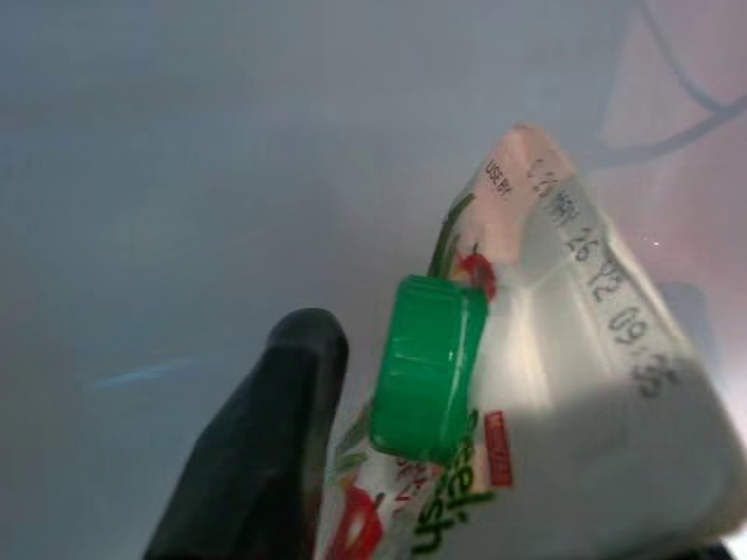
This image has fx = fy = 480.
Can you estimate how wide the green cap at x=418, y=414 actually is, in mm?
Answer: Around 14 millimeters
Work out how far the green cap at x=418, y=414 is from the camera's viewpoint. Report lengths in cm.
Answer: Around 7.3 centimeters
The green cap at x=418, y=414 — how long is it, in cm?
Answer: Around 2.9 centimeters
